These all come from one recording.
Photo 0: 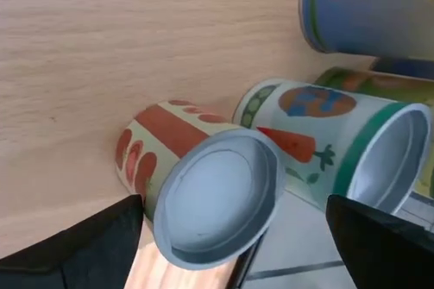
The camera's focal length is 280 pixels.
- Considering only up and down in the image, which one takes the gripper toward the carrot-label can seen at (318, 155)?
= up
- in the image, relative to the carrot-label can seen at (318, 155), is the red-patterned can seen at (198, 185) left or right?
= left
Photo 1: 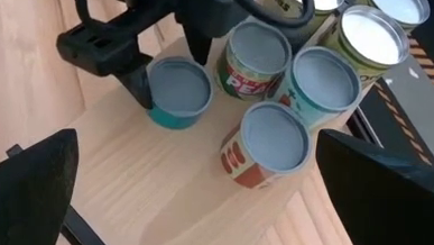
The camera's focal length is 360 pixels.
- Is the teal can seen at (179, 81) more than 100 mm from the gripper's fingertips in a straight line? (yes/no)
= yes
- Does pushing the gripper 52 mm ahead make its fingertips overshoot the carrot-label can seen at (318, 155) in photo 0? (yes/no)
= yes
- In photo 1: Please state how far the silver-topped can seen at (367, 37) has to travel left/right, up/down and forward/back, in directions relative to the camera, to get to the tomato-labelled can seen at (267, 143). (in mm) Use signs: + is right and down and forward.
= (-98, 93, -21)
